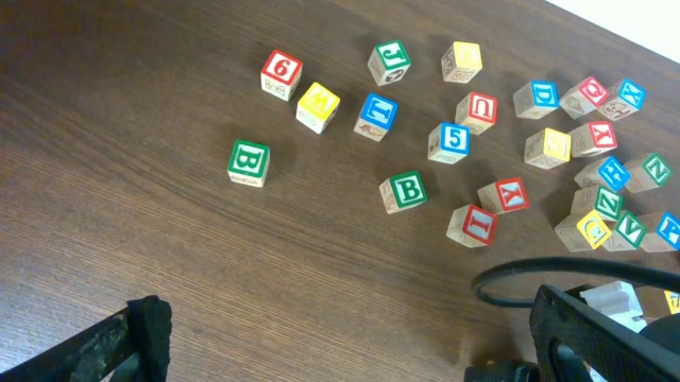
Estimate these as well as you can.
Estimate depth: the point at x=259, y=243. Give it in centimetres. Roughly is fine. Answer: 31 cm
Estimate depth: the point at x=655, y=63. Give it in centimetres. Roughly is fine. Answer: 46 cm
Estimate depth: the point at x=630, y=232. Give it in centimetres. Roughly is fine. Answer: 35 cm
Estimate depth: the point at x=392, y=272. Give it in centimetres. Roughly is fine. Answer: 33 cm
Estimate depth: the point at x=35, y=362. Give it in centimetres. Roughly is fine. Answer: 6 cm
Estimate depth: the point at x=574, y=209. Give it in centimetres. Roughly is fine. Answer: 37 cm
